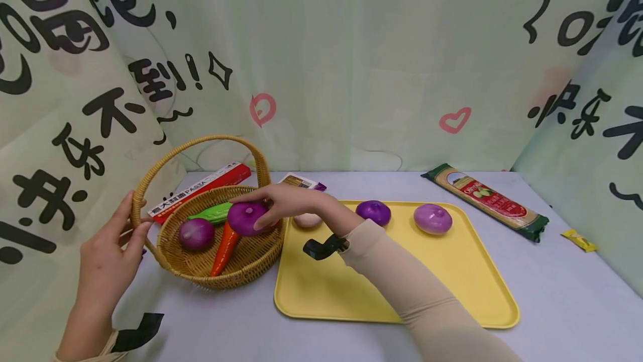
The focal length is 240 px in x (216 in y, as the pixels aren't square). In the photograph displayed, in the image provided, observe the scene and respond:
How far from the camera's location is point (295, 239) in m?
0.552

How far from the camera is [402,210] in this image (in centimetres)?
60.0

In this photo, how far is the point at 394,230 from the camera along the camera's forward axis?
58.0cm

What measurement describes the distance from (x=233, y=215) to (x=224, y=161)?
38.5cm

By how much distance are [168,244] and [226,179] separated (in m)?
0.250

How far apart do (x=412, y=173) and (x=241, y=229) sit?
21.46 inches

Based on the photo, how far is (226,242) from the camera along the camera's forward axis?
517 mm

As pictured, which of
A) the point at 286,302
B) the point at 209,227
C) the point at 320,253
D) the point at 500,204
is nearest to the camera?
the point at 320,253

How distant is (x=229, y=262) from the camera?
1.682 ft

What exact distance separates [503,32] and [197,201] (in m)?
0.777

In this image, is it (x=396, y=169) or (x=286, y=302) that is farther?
(x=396, y=169)

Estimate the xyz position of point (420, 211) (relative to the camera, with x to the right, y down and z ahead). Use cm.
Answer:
(24.5, 7.7, 55.6)

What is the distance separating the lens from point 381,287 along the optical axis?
334 millimetres

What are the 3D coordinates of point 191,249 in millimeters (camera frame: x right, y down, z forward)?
(-258, 162, 521)

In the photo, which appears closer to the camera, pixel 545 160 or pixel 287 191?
pixel 287 191

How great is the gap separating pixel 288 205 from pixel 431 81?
18.40 inches

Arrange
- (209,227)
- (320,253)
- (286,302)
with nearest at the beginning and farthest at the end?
1. (320,253)
2. (286,302)
3. (209,227)

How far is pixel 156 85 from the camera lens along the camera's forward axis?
59.6 cm

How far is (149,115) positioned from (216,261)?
41.0 cm

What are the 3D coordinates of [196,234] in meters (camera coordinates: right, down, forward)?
(-0.241, 0.124, 0.504)

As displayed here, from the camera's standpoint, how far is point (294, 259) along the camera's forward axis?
507 mm

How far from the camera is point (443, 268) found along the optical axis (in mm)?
501

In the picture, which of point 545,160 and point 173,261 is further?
point 545,160
